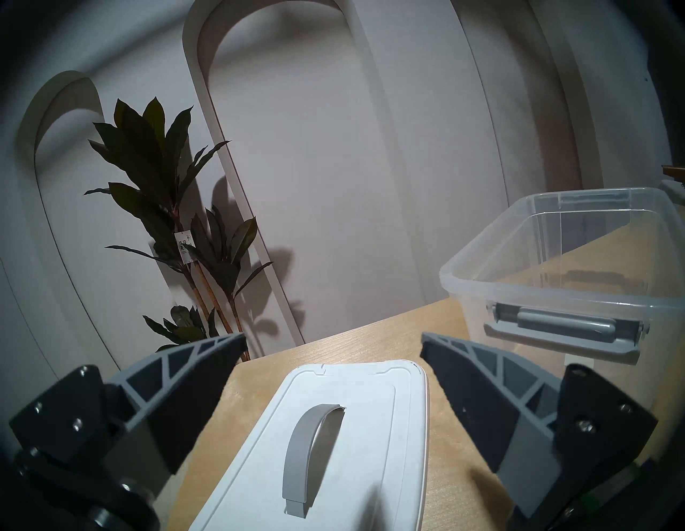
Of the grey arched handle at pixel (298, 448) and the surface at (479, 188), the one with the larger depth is the surface at (479, 188).
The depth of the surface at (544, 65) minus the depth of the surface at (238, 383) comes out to 0.845 m.
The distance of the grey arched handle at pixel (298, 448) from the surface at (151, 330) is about 1.713 m.
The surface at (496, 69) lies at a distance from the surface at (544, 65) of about 0.417 m.
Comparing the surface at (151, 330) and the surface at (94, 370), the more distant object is the surface at (151, 330).
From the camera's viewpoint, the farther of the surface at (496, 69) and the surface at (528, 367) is the surface at (496, 69).
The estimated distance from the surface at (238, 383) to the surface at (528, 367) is 0.466 m.
